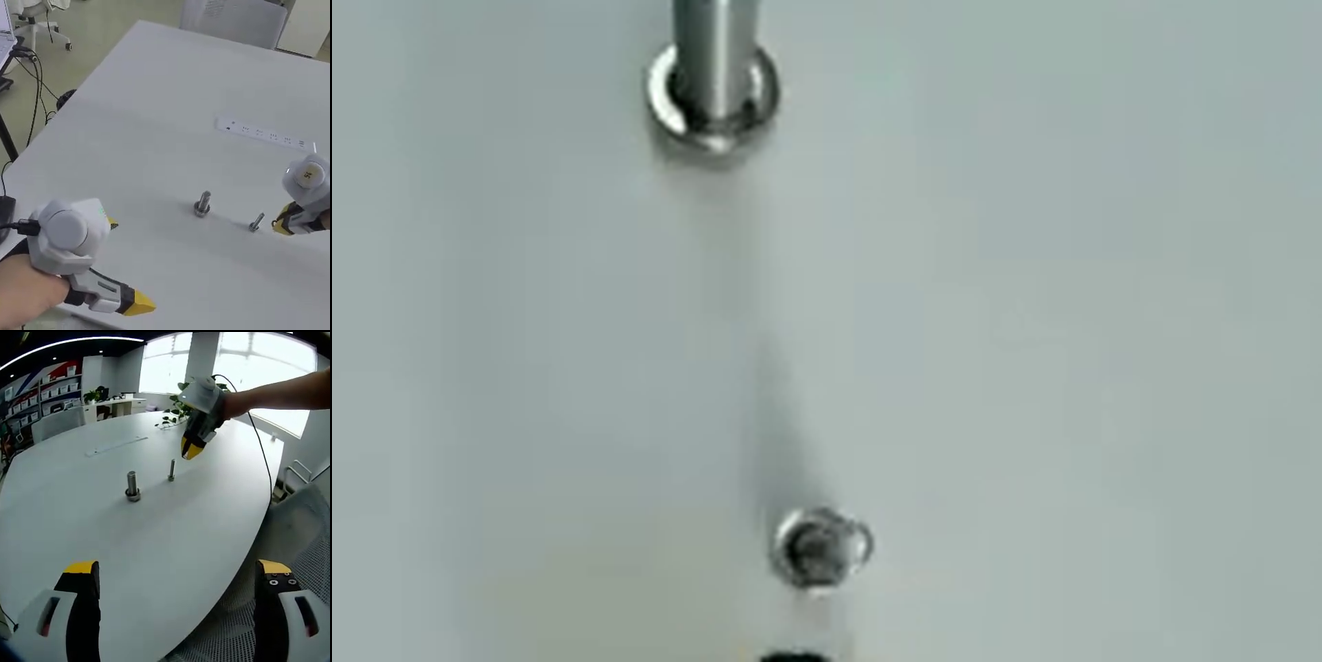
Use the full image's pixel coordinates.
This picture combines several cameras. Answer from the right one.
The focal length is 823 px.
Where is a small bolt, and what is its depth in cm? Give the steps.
Position in the image: (824, 544)
Edges: (774, 550), (871, 550)
Apparent span = 871 - 774 = 97 px
True span: about 2.3 cm
Distance from the camera = focal length * true span / apparent span = 823 * 2.3 / 97 = 19.5 cm
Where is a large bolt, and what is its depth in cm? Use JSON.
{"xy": [720, 41], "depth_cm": 17.8}
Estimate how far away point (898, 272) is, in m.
0.214
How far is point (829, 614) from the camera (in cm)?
18.9
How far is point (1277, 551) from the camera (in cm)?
19.7
